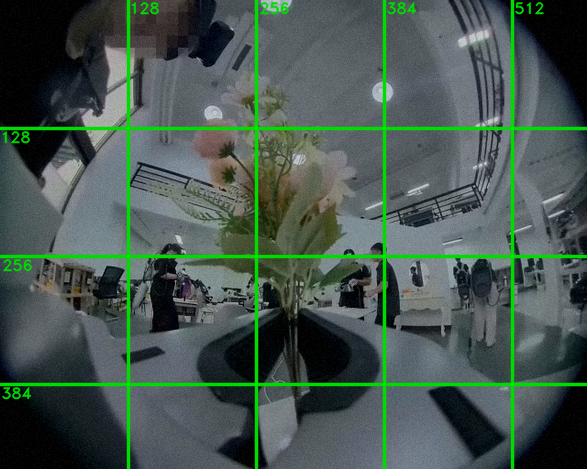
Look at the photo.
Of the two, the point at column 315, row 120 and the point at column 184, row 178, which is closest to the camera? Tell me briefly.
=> It looks like the point at column 184, row 178 is nearer.
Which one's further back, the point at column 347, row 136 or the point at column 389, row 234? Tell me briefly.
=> The point at column 347, row 136 is deeper.
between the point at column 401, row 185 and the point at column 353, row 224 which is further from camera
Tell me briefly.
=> I'd go with the point at column 401, row 185.
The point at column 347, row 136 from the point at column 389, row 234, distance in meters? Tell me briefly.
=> Looks like 3.45 m.
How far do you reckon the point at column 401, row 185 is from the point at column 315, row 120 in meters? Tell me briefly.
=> That's roughly 4.79 m.
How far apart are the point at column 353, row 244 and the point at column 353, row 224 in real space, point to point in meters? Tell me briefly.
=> I'd say 0.56 m.
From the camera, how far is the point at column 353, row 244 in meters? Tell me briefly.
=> About 3.59 m from the camera.
